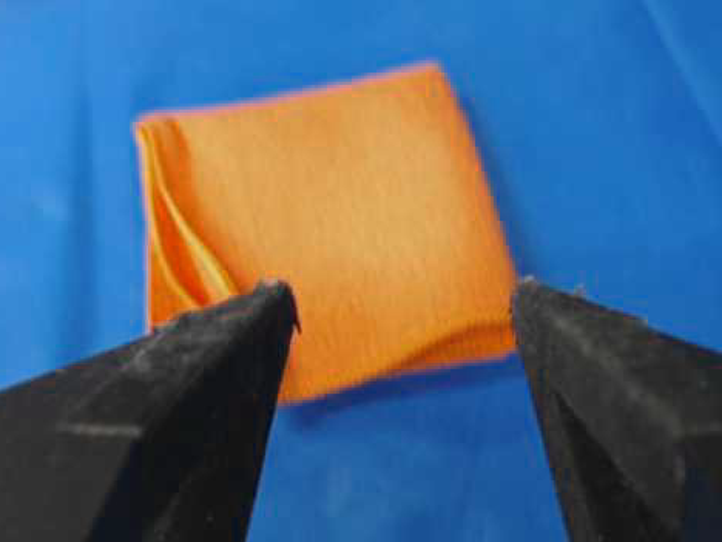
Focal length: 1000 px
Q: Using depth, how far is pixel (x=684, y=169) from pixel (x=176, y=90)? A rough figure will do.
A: 226 mm
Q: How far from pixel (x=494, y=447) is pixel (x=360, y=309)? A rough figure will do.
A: 70 mm
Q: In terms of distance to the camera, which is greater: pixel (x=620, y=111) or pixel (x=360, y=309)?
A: Pixel (x=620, y=111)
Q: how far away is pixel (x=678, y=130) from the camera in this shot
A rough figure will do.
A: 426 mm
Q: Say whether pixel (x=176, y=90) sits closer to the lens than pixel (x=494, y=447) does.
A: No
